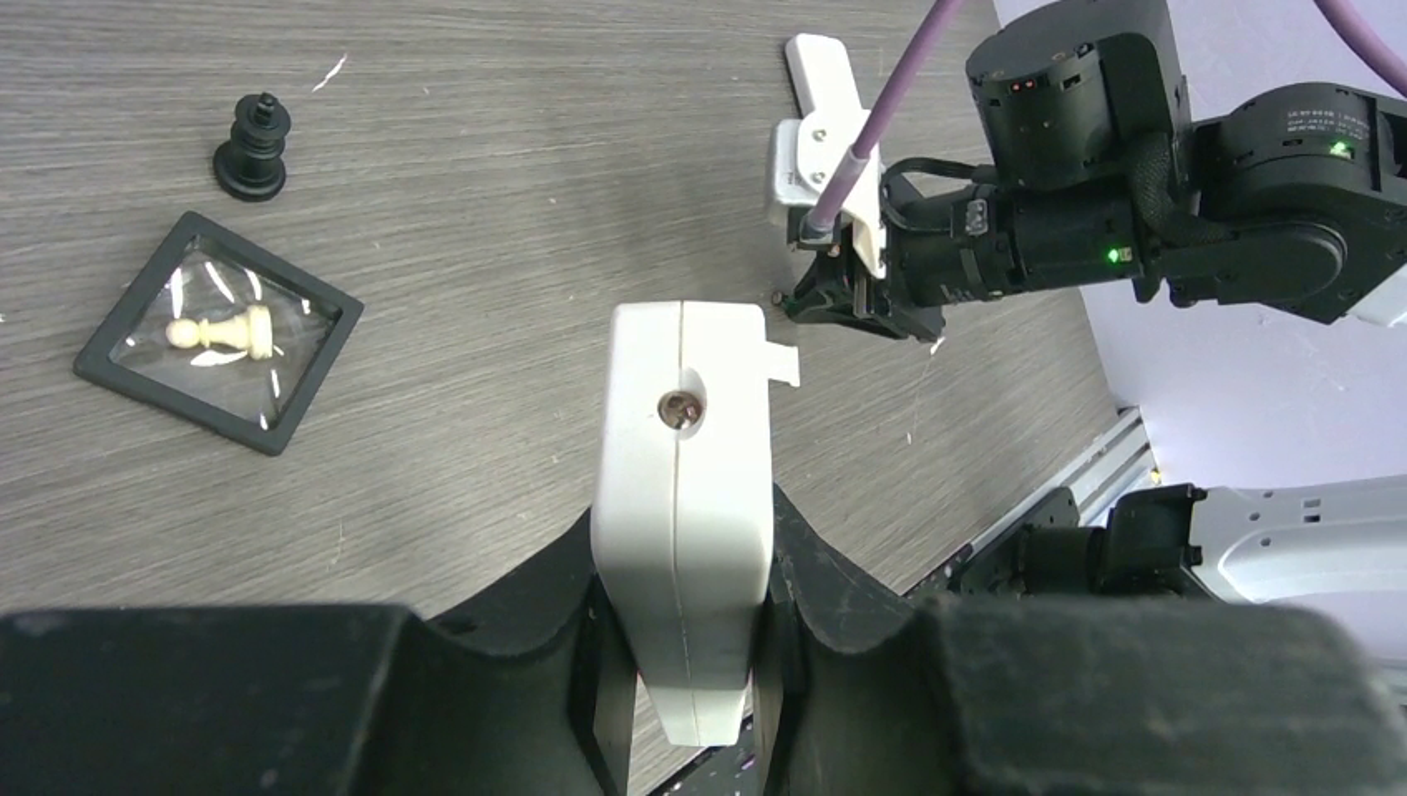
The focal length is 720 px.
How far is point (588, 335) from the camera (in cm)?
38.0
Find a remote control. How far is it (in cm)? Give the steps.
Pixel: (684, 499)
Edges: (591, 511), (772, 531)
Size in pixels = √((772 − 591)² + (531 − 511)²) = 182 px
True size ≈ 2.1 cm
Depth = focal length × true size ÷ size in pixels = 720 × 2.1 ÷ 182 = 8.3 cm
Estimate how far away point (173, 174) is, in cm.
27.7
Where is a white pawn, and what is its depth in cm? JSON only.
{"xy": [221, 329], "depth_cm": 26.7}
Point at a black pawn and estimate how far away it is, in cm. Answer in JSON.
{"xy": [253, 148], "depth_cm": 26.2}
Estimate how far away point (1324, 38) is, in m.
0.58
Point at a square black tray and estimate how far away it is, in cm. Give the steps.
Pixel: (116, 370)
Edges: (175, 415), (264, 250)
Size in pixels = √((264 − 175)² + (415 − 250)²) = 187 px
True size ≈ 6.9 cm
Depth = focal length × true size ÷ size in pixels = 720 × 6.9 ÷ 187 = 26.6 cm
